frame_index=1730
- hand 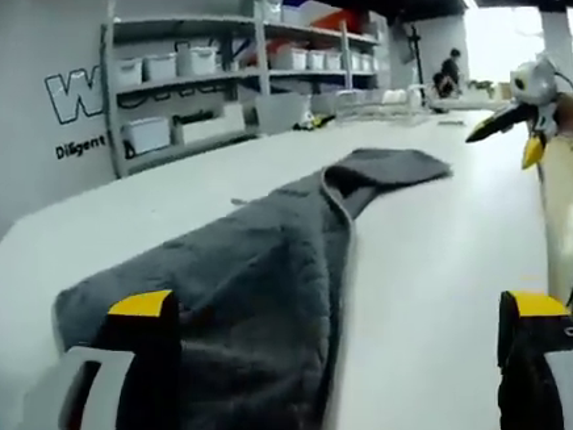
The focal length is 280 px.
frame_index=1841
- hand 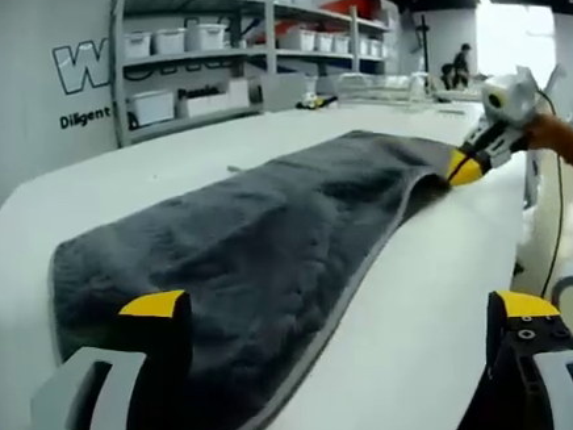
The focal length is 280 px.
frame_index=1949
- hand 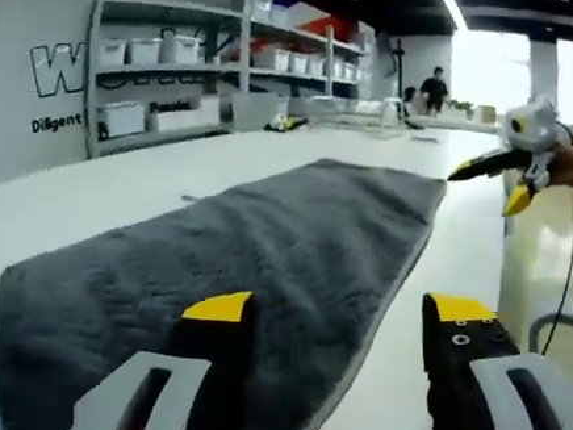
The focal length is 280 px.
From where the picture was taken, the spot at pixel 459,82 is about 14 feet away.
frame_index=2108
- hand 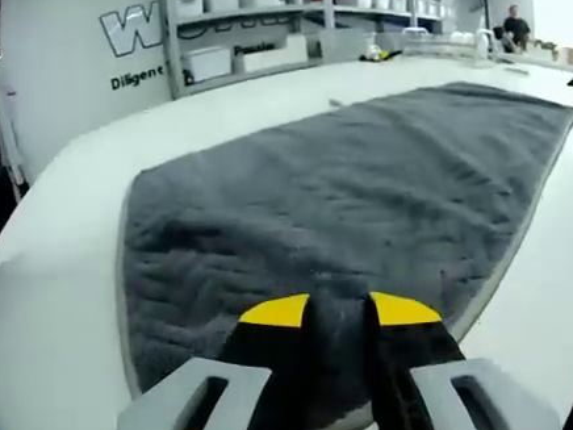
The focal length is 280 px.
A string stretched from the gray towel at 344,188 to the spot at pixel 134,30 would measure 9 feet.
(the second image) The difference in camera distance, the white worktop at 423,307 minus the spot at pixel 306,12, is -8 feet.
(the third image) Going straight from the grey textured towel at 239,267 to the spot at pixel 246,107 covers 8 feet.
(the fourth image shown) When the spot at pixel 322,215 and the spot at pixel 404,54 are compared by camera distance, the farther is the spot at pixel 404,54.
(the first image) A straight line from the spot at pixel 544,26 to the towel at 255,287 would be 21 feet long.
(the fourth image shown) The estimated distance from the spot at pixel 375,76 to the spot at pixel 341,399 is 3 feet.
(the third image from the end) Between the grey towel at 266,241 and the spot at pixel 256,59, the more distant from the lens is the spot at pixel 256,59.
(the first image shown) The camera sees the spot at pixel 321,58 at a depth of 10 feet.
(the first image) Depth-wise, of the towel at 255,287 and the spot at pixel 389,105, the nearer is the towel at 255,287.
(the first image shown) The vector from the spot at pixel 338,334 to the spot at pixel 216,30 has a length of 10 feet.
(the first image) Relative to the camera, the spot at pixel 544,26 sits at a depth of 8 feet.
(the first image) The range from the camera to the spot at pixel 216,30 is 8 feet.
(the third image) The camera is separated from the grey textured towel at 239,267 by 1 foot.
